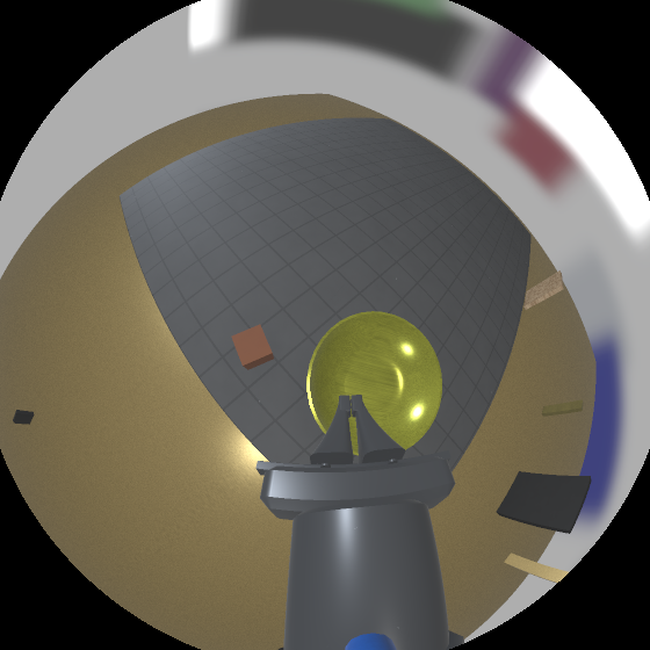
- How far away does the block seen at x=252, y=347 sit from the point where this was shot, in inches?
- 8.7 inches.
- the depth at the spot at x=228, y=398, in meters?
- 0.228 meters.
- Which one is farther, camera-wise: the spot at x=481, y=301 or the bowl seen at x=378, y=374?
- The spot at x=481, y=301.
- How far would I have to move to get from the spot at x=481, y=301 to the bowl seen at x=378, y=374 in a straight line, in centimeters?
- 28.6 centimeters.
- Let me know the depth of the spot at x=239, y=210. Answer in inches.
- 12.7 inches.
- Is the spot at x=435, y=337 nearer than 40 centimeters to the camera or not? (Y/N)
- Y.
